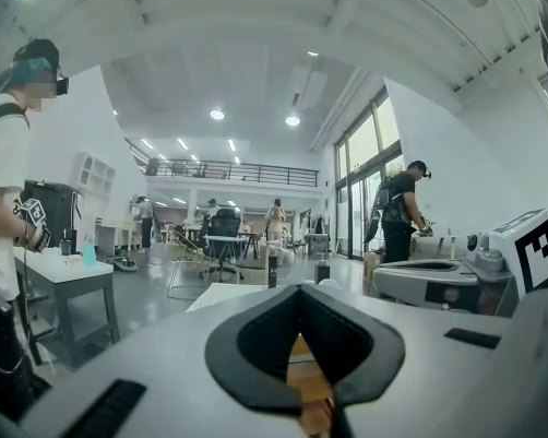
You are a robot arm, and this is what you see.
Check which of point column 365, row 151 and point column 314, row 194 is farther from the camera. point column 314, row 194
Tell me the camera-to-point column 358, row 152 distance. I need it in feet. about 14.6 feet
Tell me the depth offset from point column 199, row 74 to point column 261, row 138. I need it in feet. about 8.1 feet
